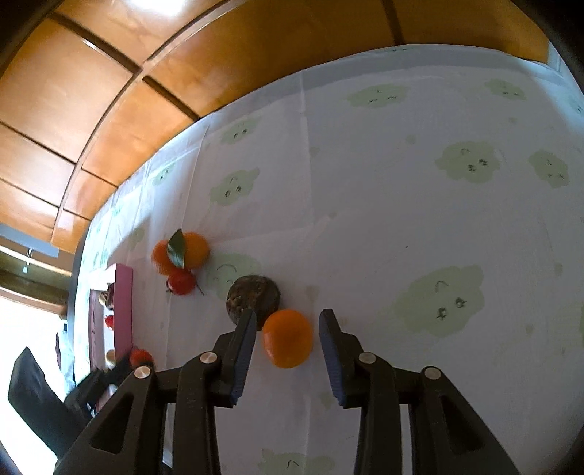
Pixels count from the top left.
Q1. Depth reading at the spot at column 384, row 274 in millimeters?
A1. 142 mm from the camera.

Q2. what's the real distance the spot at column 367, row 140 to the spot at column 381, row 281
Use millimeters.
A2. About 125 mm, straight-line.

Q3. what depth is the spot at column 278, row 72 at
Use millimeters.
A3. Roughly 266 mm from the viewpoint.

